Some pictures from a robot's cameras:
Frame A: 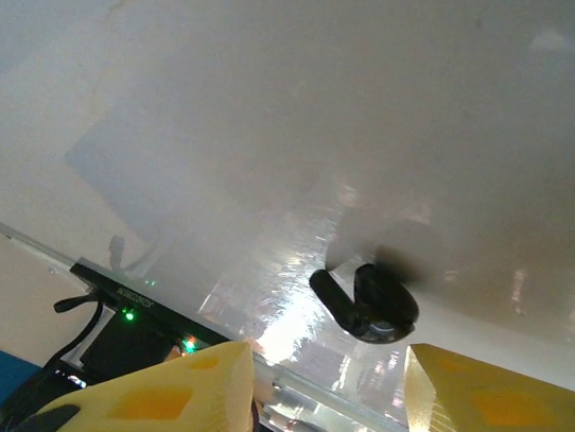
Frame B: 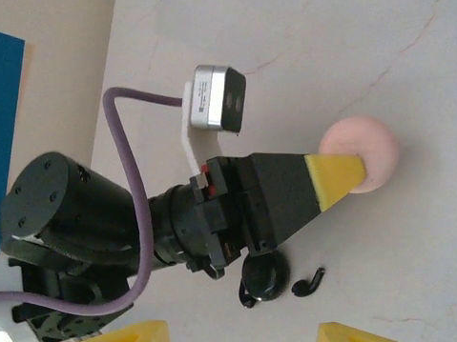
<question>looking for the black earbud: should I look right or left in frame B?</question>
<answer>right</answer>
